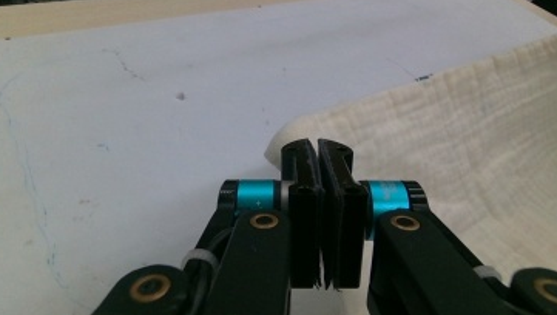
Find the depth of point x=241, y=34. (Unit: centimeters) The camera is 28.2 centimeters from point x=241, y=34.
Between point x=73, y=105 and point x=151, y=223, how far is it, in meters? They're about 0.095 meters apart.
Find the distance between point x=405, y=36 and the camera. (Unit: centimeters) Looks like 34.1 centimeters.
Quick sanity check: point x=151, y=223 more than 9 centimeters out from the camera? Yes
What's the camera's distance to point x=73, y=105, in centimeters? Point x=73, y=105 sits about 19.9 centimeters away.
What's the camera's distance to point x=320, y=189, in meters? 0.083 meters or so.
